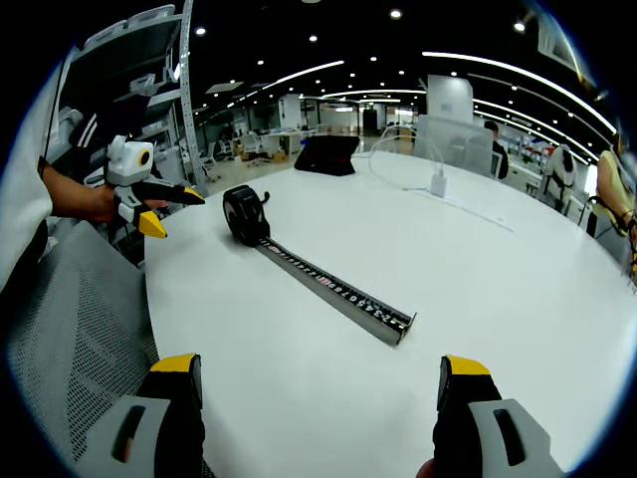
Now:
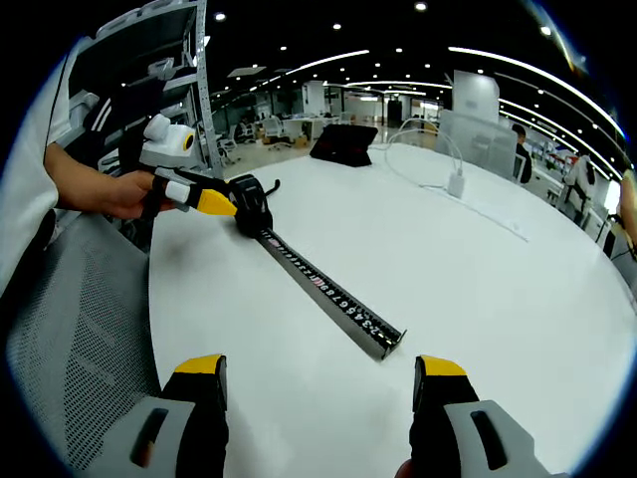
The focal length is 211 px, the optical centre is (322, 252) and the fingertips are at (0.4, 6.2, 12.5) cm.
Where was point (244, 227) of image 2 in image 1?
[242, 236]
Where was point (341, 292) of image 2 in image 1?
[349, 288]
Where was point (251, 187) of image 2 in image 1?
[248, 197]
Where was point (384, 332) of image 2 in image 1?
[395, 319]
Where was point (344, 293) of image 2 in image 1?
[352, 288]
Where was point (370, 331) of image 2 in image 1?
[382, 319]
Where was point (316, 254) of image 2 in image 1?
[316, 257]
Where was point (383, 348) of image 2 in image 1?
[398, 332]
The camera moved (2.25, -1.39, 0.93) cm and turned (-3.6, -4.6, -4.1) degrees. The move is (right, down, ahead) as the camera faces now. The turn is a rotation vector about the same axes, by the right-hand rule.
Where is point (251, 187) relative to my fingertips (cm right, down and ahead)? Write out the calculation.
Same point in image 1: (248, 197)
Lens distortion: small
With the camera's turn undone = (248, 197) rotated by (3.6, 4.6, 4.1) degrees = (270, 180)
Parallax in x = 270 - 251 = 19 px
Pixels from centre = 270 - 322 = -52 px
Depth = (focal length · move right - pixels from centre · move ahead) / parallax = (211 · 2.25 - (-52) · 0.93) / 19 = (474.75 - (-48.36)) / 19 = 523.11 / 19 = 27.5 cm
Right of the camera ≈ -10.0 cm
Down from the camera ≈ -9.1 cm
From the fingertips = (right, down, depth) - fingertips = (-10.0, -9.1, 27.5) - (0.4, 6.2, 12.5) = (-10.4, -15.3, 15.0) cm
If I closed now, would that point be between the fingertips? no
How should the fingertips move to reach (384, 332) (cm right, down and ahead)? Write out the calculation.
Same point in image 1: (395, 319)
Lens distortion: small
With the camera's turn undone = (395, 319) rotated by (3.6, 4.6, 4.1) degrees = (408, 312)
Parallax in x = 408 - 384 = 24 px
Pixels from centre = 408 - 322 = 86 px
Depth = (focal length · move right - pixels from centre · move ahead) / parallax = (211 · 2.25 - 86 · 0.93) / 24 = (474.75 - 79.98) / 24 = 394.77 / 24 = 16.4 cm
Right of the camera ≈ 5.3 cm
Down from the camera ≈ 6.8 cm
From the fingertips = (right, down, depth) - fingertips = (5.3, 6.8, 16.4) - (0.4, 6.2, 12.5) = (4.9, 0.6, 3.9) cm
If I closed now, would that point be between the fingertips? no
